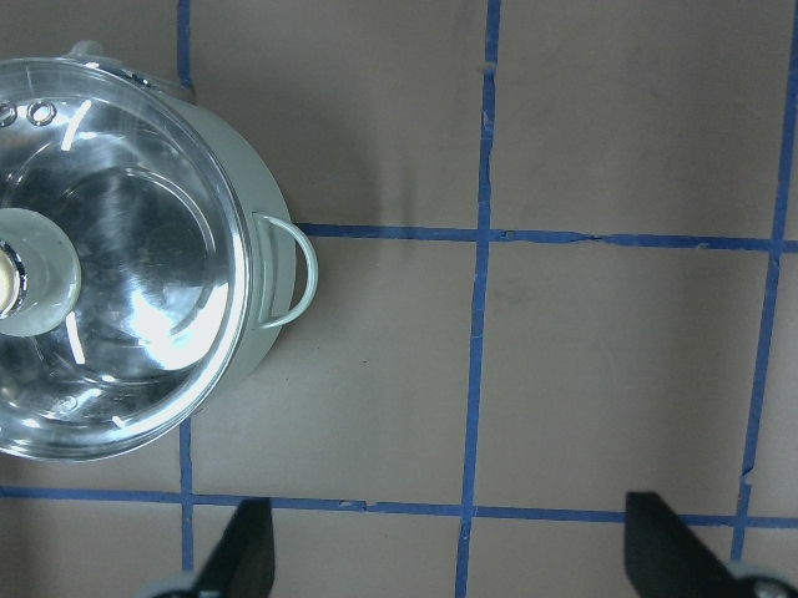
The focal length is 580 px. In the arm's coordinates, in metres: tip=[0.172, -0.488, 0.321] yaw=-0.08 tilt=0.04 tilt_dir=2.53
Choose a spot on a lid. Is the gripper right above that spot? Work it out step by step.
Lid: pixel (136, 287)
Spot straight below the gripper: (429, 340)
Gap right in the picture ≈ -0.219 m
Gap up in the picture ≈ 0.050 m
Picture right, in the arm's axes = (cos(yaw), sin(yaw)) = (cos(-0.08), sin(-0.08)) = (0.997, -0.080)
Picture up, in the arm's axes = (-sin(yaw), cos(yaw)) = (0.080, 0.997)
Move = gap right · picture right + gap up · picture up = -0.219 · (0.997, -0.080) + 0.050 · (0.080, 0.997) = (-0.214, 0.067) m
New position = tip + move = (0.172, -0.488) + (-0.214, 0.067) = (-0.042, -0.421) m
Distance to move = √((-0.214)² + 0.067²) = 0.224 m
Lined up (within 0.02 m)? 0.224 ≥ 0.02, so no
